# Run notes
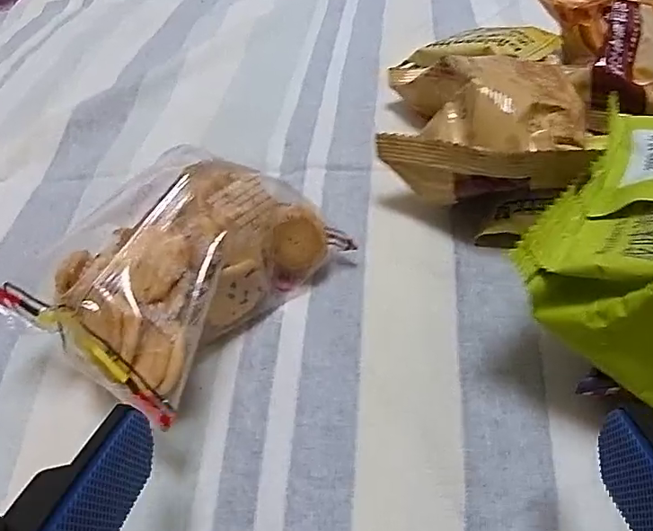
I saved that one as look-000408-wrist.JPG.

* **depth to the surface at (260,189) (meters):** 0.178
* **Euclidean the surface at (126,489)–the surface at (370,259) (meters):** 0.119
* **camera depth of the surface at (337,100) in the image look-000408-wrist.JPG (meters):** 0.260
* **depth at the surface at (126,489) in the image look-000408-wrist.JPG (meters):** 0.100
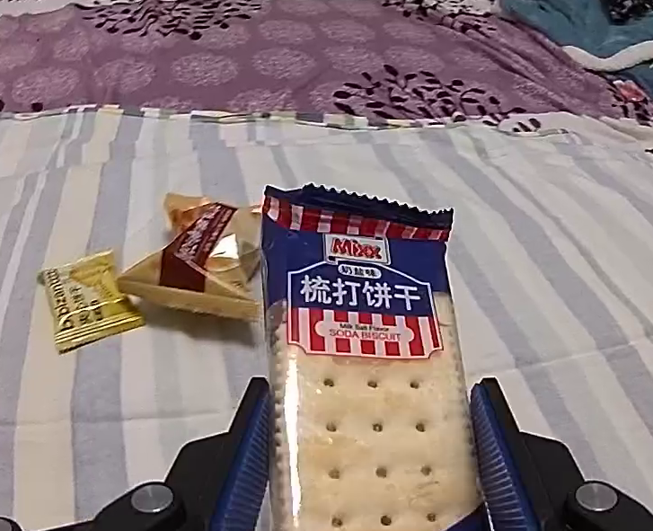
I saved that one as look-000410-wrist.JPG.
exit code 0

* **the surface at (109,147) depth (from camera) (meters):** 0.528
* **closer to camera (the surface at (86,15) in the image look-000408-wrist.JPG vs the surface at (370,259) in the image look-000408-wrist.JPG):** surface at (370,259) in the image look-000408-wrist.JPG
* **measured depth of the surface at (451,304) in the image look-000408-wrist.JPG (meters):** 0.180
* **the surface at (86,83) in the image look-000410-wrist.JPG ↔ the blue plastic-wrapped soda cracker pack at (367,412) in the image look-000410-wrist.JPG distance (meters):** 0.694
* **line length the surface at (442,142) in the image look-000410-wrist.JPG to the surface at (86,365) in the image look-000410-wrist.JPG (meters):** 0.399
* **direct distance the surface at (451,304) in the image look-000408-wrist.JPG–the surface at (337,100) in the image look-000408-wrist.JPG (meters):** 0.128
